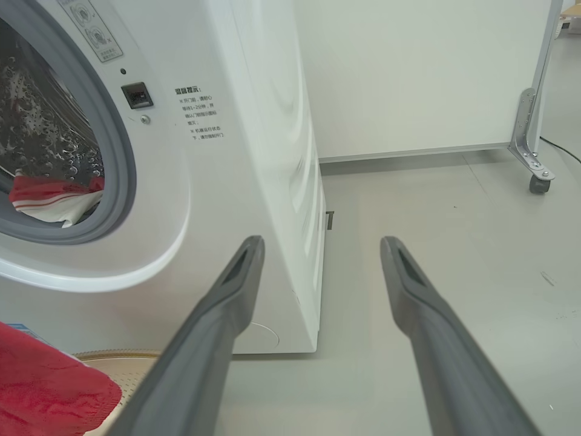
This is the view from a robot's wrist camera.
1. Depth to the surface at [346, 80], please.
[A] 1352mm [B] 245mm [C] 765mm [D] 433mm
[C] 765mm
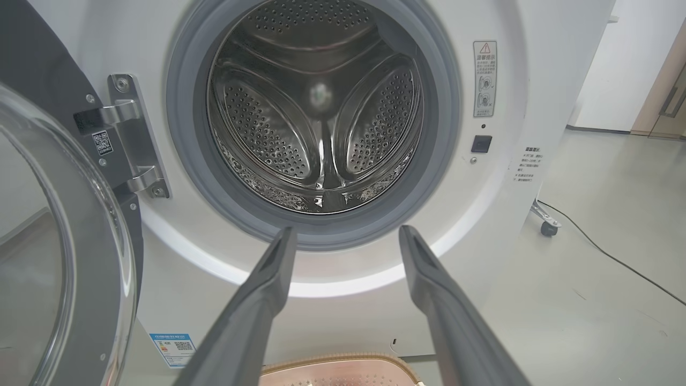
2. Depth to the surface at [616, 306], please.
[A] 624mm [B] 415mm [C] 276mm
[A] 624mm
